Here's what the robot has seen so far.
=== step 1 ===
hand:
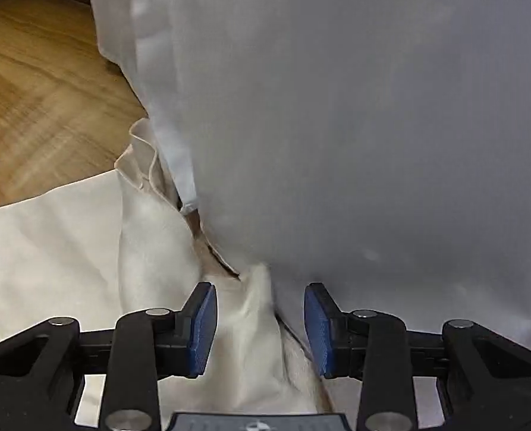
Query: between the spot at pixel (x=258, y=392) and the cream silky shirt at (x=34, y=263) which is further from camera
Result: The cream silky shirt at (x=34, y=263).
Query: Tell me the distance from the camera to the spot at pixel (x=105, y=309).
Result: 19.7 cm.
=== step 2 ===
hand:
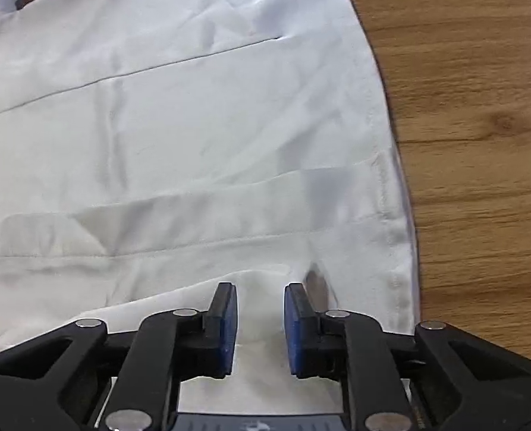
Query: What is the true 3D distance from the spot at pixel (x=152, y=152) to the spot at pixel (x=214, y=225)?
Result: 7.2 cm.
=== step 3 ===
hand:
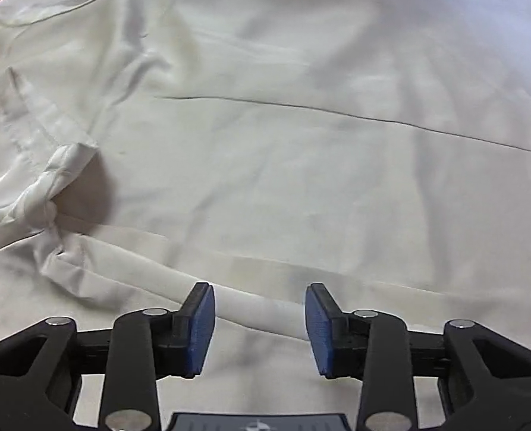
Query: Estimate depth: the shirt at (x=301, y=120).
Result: 28.4 cm.
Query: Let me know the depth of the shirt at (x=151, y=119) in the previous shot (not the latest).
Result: 29.1 cm.
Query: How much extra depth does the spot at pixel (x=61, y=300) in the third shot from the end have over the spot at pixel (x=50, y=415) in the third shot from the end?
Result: 14.5 cm.
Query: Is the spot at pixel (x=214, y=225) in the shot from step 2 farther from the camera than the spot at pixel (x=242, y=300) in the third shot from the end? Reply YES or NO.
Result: YES.
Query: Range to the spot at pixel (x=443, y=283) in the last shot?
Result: 22.4 cm.
